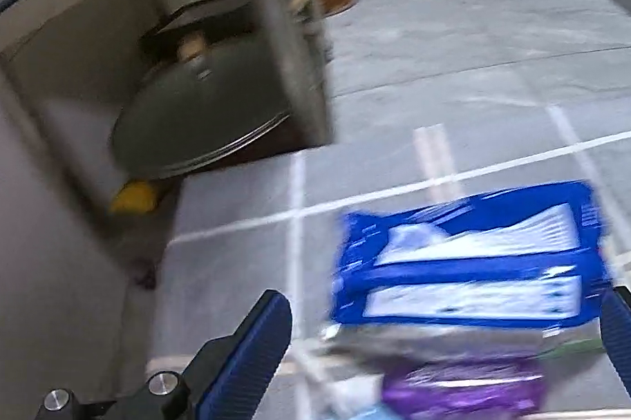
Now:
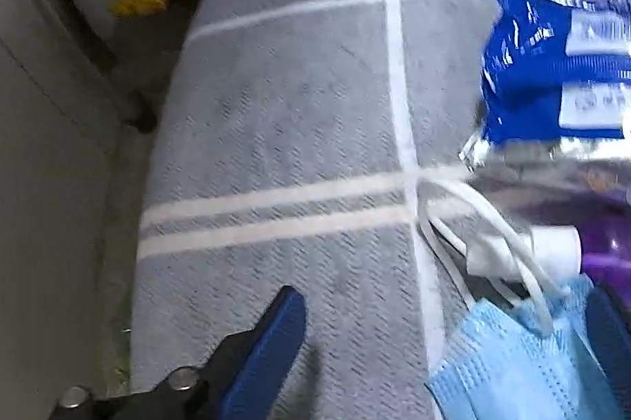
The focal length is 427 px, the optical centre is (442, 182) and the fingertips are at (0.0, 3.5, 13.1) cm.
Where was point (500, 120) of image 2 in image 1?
[342, 311]
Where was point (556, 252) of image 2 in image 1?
[361, 392]
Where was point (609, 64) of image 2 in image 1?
[402, 270]
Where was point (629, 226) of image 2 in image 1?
[411, 374]
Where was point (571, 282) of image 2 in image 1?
[373, 408]
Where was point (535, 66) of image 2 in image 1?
[357, 276]
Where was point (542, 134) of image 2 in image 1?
[359, 320]
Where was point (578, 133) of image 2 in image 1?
[376, 320]
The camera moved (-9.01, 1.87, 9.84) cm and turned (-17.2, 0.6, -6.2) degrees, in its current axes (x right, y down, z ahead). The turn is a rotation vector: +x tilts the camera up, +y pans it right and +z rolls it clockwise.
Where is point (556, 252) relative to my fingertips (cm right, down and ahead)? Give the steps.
Same point in image 1: (361, 392)
Lens distortion: too large to triangulate
Depth ≈ 13.3 cm
Right of the camera ≈ 3.7 cm
Down from the camera ≈ 2.2 cm
From the fingertips = (right, down, depth) - fingertips = (3.7, 2.2, 13.3) - (0.0, 3.5, 13.1) = (3.7, -1.3, 0.2) cm
Between the fingers? maybe
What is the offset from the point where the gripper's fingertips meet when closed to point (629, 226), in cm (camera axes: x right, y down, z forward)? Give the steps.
Same point in image 1: (411, 374)
Lens distortion: too large to triangulate
Depth ≈ 13.3 cm
Right of the camera ≈ 6.3 cm
Down from the camera ≈ 1.5 cm
From the fingertips = (right, down, depth) - fingertips = (6.3, 1.5, 13.3) - (0.0, 3.5, 13.1) = (6.3, -2.0, 0.2) cm
Between the fingers? no
